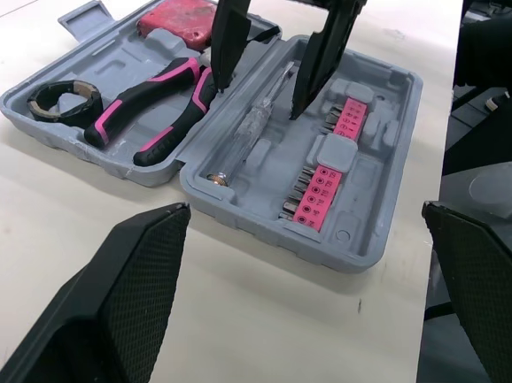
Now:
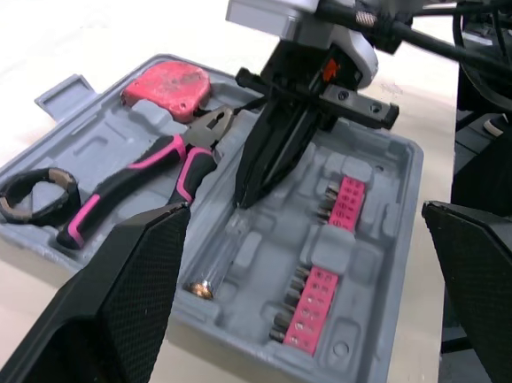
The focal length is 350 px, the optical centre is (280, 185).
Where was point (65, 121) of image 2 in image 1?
[86, 42]
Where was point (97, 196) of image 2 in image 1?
[120, 101]
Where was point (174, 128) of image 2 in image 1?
[187, 53]
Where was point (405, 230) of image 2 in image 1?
[403, 141]
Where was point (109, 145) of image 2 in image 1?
[127, 67]
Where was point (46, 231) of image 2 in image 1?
[74, 129]
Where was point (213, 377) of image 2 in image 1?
[229, 250]
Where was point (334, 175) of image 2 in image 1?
[338, 97]
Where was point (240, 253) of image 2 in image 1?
[251, 155]
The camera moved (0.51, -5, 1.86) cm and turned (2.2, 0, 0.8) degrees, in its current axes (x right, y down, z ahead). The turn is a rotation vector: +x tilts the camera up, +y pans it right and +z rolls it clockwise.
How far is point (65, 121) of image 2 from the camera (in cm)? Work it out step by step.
Match in image 1: (86, 42)
Lens distortion: small
With the camera's turn undone = (86, 42) rotated by (-2.2, 0, -0.8) degrees = (87, 60)
Disparity in y = 60 - 121 = -61 px
Pixels from centre = 60 - 185 = -125 px
Depth = (focal length * move down - pixels from centre * move ahead) / disparity = (350 * (-5) - (-125) * 1.86) / (-61) = (-1750 - (-232.5)) / (-61) = -1517.5 / (-61) = 24.9 cm
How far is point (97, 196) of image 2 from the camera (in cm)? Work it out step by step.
Match in image 1: (120, 101)
Lens distortion: small
With the camera's turn undone = (120, 101) rotated by (-2.2, 0, -0.8) degrees = (120, 117)
Disparity in y = 117 - 196 = -79 px
Pixels from centre = 117 - 185 = -68 px
Depth = (focal length * move down - pixels from centre * move ahead) / disparity = (350 * (-5) - (-68) * 1.86) / (-79) = (-1750 - (-126.48)) / (-79) = -1623.52 / (-79) = 20.6 cm
